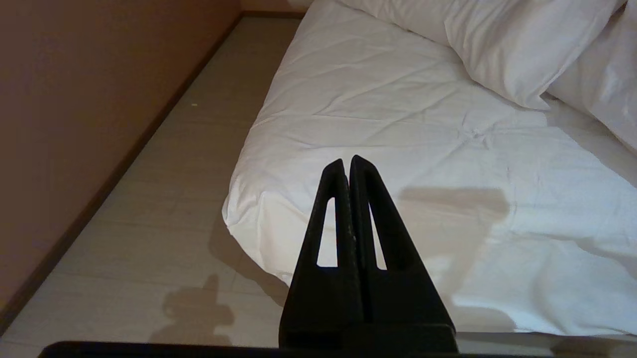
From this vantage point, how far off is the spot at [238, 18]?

Around 2137 mm.

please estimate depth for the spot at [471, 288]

Around 418 mm.

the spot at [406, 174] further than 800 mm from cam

No.

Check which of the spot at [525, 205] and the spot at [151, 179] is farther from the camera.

The spot at [151, 179].

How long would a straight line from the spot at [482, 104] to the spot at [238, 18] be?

Around 2024 mm.

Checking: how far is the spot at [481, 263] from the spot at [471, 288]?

Around 35 mm.

